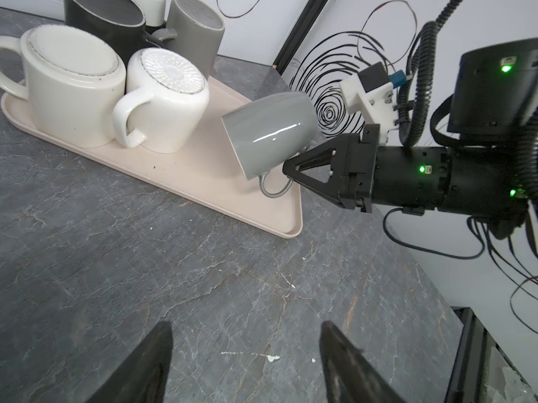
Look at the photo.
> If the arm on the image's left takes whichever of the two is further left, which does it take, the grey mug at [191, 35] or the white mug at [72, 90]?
The white mug
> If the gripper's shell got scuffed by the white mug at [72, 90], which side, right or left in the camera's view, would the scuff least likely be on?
Right
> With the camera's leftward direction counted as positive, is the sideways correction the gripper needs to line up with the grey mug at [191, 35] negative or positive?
Positive
